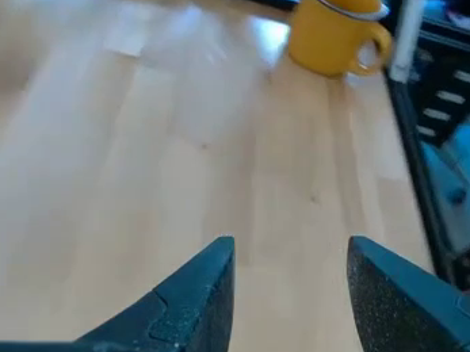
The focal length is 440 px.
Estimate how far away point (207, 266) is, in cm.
8.7
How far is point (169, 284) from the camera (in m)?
0.077
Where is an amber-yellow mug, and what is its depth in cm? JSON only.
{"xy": [324, 31], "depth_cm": 54.5}
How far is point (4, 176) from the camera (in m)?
0.373
